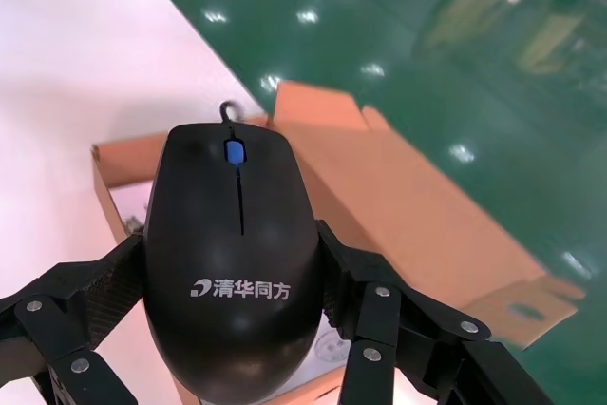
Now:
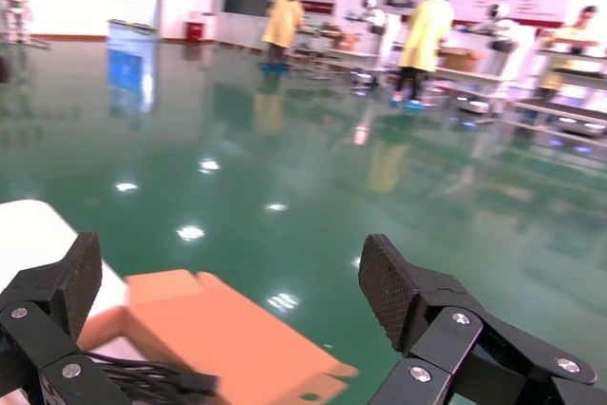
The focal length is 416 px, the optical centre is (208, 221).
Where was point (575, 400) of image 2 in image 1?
on the gripper
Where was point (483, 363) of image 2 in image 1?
on the gripper
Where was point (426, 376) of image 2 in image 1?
on the gripper
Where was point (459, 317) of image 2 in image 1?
on the gripper
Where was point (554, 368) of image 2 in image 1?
on the gripper
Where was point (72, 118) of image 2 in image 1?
out of view
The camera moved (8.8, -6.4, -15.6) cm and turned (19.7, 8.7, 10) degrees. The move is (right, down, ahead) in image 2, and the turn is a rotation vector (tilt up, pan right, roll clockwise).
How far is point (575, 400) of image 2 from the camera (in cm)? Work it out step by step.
In image 1: it moves with the camera, so can't triangulate
Depth by eye ≈ 7.7 cm
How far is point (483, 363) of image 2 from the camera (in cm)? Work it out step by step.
In image 1: it moves with the camera, so can't triangulate
Depth by eye ≈ 9.2 cm
